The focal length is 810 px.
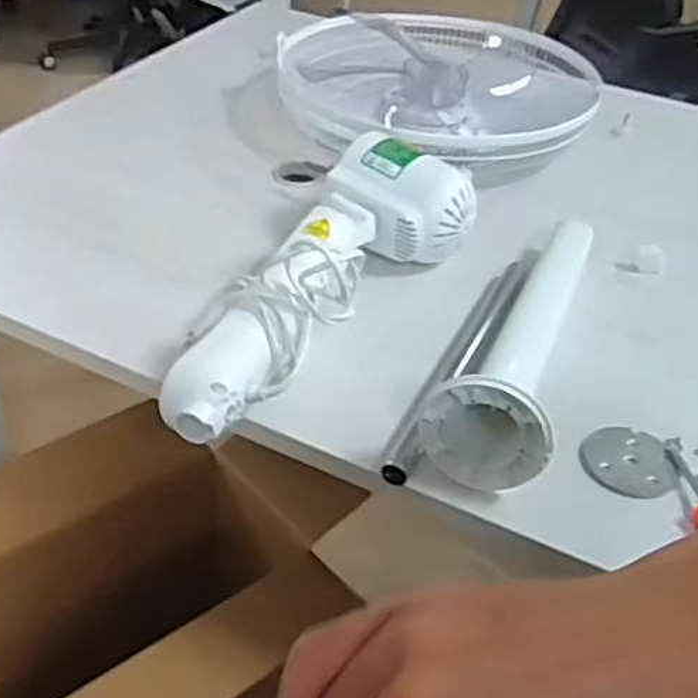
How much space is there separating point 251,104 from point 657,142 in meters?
0.608

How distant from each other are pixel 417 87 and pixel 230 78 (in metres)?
0.313

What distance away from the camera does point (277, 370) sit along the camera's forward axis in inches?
28.42

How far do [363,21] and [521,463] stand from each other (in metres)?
0.990

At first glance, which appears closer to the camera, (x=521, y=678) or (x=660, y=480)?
(x=521, y=678)

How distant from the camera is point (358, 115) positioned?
51.11 inches

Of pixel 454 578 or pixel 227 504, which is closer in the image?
pixel 454 578

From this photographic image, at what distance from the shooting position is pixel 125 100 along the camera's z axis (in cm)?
135.5

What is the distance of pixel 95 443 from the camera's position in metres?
1.120

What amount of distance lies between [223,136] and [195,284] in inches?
9.33

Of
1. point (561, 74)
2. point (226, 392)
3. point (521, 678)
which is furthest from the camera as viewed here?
point (561, 74)

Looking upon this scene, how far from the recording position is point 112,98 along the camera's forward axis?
137.2 cm

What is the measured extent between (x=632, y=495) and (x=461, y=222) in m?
0.370

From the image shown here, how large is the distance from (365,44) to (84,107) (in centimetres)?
46.1

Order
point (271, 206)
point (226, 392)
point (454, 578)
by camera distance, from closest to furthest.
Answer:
1. point (226, 392)
2. point (454, 578)
3. point (271, 206)

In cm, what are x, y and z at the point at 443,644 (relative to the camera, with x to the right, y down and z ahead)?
(2.2, 6.8, 18.1)

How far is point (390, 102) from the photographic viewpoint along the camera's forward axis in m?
1.277

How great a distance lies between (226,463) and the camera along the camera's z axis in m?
1.081

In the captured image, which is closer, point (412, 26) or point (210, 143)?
point (210, 143)

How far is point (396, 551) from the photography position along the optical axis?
2.992 ft

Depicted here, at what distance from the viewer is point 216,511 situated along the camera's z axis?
3.745 feet

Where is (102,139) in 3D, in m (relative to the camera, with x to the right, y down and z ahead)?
(-0.377, -0.312, 1.260)

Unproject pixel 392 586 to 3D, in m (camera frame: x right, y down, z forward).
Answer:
(0.049, 0.274, 0.907)
